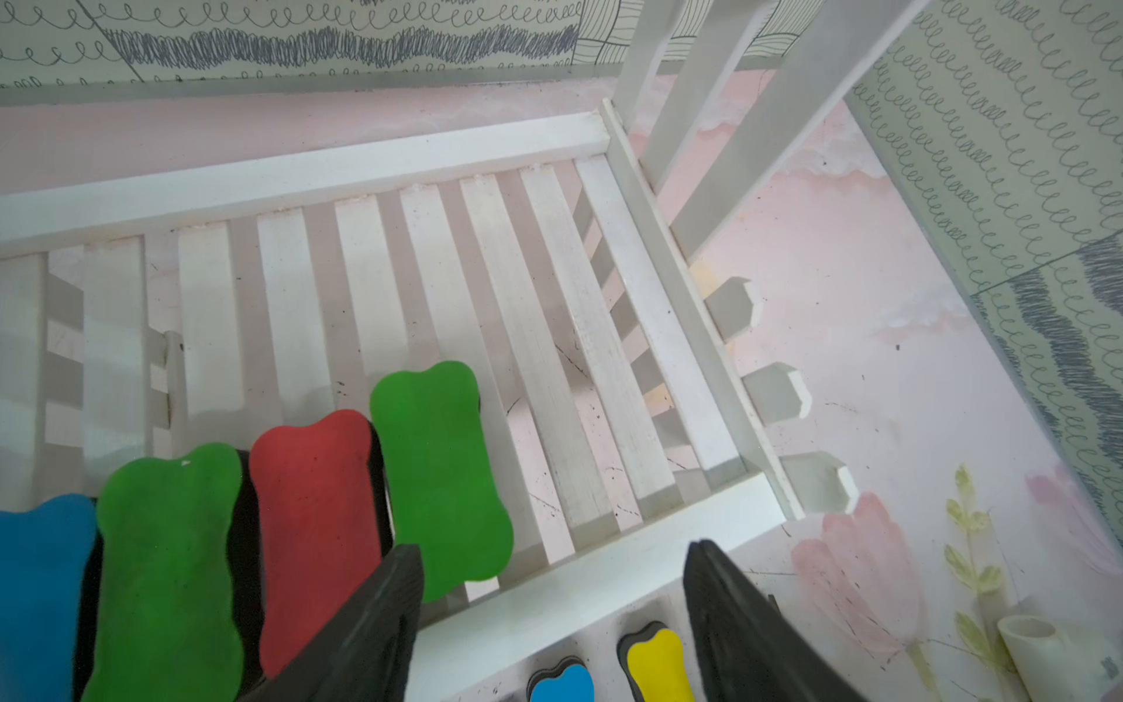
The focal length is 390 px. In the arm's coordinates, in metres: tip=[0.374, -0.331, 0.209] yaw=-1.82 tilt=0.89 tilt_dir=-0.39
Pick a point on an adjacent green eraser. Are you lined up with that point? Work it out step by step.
Adjacent green eraser: at (450, 515)
Where the gripper would land if lowered vertically: (529, 551)
Error right in the picture ≈ -0.029 m
Error up in the picture ≈ 0.011 m
Picture right, in the arm's axes = (cos(yaw), sin(yaw)) = (cos(-1.82), sin(-1.82)) = (-0.247, -0.969)
Picture up, in the arm's axes = (-sin(yaw), cos(yaw)) = (0.969, -0.247)
Move = error right * picture right + error up * picture up = -0.029 * (-0.247, -0.969) + 0.011 * (0.969, -0.247) = (0.018, 0.025) m
Target = tip + move = (0.374, -0.331) + (0.018, 0.025) = (0.392, -0.306) m
Length of the move = sqrt(0.018^2 + 0.025^2) = 0.031 m
Lined up (within 0.02 m)? 0.031 >= 0.02, so no
